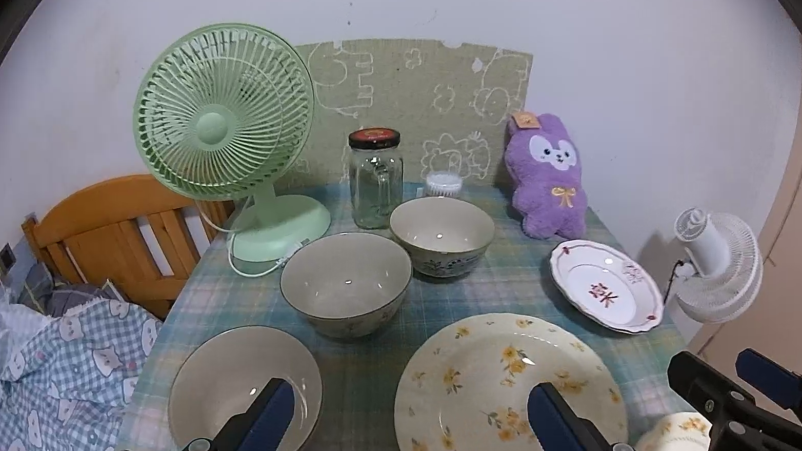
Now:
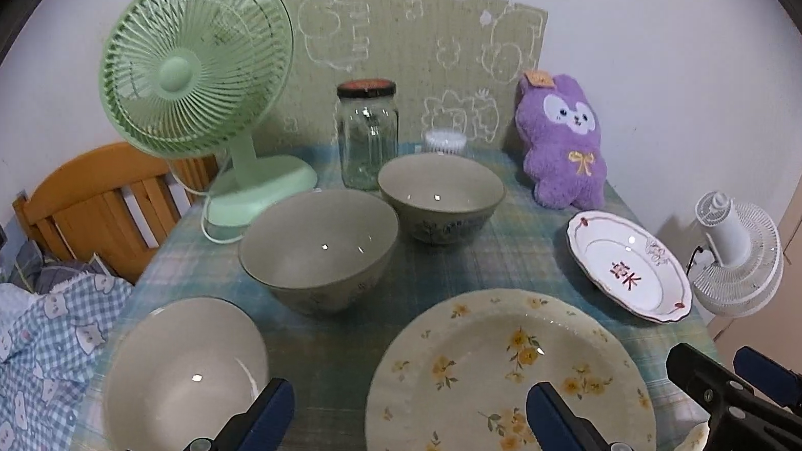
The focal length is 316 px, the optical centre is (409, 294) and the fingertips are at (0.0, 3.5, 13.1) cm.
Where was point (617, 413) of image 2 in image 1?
[592, 408]
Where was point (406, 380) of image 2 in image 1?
[424, 387]
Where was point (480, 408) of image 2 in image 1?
[481, 407]
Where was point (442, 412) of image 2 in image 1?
[452, 410]
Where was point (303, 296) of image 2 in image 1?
[339, 325]
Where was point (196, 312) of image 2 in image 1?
[250, 338]
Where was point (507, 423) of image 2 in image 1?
[503, 418]
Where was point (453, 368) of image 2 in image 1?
[459, 377]
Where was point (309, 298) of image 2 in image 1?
[345, 326]
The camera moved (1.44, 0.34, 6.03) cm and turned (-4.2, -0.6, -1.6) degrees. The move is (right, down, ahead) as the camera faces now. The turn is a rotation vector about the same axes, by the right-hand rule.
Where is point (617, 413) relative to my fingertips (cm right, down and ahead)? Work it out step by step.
Same point in image 1: (592, 408)
Lens distortion: too large to triangulate
Estimated depth ≈ 17.9 cm
Right of the camera ≈ 15.0 cm
Down from the camera ≈ 8.6 cm
From the fingertips = (right, down, depth) - fingertips = (15.0, 8.6, 17.9) - (0.0, 3.5, 13.1) = (15.0, 5.1, 4.8) cm
Between the fingers? no
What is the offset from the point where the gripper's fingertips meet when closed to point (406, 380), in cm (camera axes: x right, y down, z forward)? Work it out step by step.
Same point in image 1: (424, 387)
Lens distortion: small
Without the rotation = (424, 387) rotated by (4.2, 0.6, 1.6) degrees = (425, 363)
Parallax in x = 425 - 406 = 19 px
Pixels from centre = 425 - 409 = 16 px
Depth = (focal length · move right - pixels from centre · move ahead) / parallax = (316 · 1.44 - 16 · 6.03) / 19 = (455.04 - 96.48) / 19 = 358.56 / 19 = 18.9 cm
Right of the camera ≈ -0.2 cm
Down from the camera ≈ 5.3 cm
From the fingertips = (right, down, depth) - fingertips = (-0.2, 5.3, 18.9) - (0.0, 3.5, 13.1) = (-0.2, 1.8, 5.8) cm
Between the fingers? no
